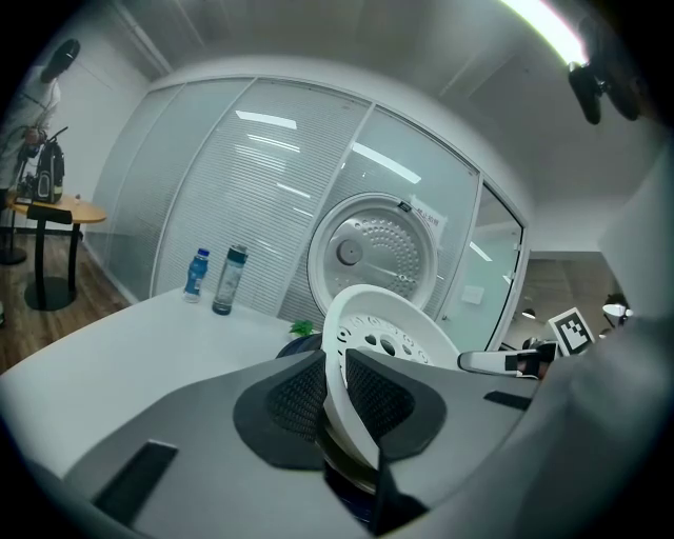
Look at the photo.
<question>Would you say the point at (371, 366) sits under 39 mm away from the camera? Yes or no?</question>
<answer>No.</answer>
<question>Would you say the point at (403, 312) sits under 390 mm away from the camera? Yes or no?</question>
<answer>Yes.</answer>
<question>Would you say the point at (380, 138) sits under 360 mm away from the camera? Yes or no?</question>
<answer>No.</answer>
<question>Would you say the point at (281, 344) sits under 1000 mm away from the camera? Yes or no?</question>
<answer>Yes.</answer>
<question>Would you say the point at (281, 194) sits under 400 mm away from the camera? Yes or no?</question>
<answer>No.</answer>
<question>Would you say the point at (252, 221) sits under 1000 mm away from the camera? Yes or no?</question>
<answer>Yes.</answer>
